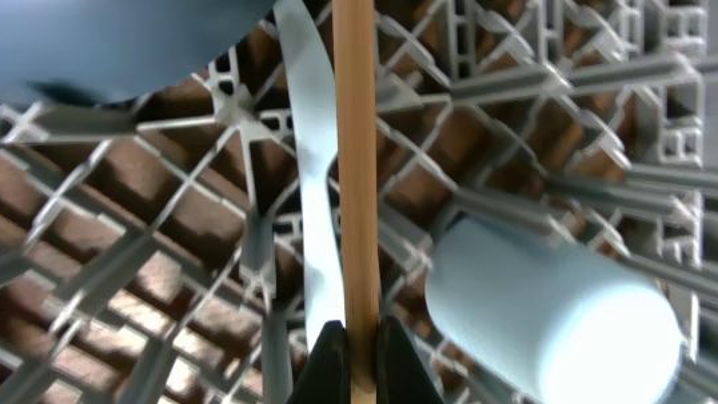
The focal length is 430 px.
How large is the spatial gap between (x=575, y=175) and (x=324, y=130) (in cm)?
12.9

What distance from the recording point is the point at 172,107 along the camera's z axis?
19.7 centimetres

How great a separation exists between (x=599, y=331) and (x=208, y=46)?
0.15 meters

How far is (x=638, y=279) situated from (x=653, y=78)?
0.08 m

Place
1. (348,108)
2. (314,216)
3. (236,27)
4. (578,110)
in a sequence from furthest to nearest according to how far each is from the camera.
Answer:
(578,110) > (314,216) > (236,27) > (348,108)

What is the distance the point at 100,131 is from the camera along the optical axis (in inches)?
5.91

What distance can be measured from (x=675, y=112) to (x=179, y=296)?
0.29 metres

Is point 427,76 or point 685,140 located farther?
point 685,140

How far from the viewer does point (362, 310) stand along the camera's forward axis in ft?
0.29

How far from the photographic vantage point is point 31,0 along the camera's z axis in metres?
0.10

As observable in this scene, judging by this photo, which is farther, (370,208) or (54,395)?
(54,395)

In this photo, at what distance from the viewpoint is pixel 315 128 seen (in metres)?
0.19

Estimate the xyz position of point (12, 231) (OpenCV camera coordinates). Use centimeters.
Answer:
(-15.7, 1.3, 19.7)

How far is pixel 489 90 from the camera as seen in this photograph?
17.8cm

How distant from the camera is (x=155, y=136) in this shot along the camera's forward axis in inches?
7.70

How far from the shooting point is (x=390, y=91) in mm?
137

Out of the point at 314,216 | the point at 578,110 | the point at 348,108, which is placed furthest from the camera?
the point at 578,110

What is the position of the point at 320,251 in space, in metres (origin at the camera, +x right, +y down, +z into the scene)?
(-0.017, 0.023, 0.199)

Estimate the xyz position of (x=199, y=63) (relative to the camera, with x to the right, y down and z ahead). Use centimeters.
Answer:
(-5.2, -4.6, 14.2)

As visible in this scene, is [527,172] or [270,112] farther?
[527,172]

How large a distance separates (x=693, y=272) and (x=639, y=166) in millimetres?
61

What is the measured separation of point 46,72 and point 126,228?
89mm

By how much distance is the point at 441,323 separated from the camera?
20.4cm
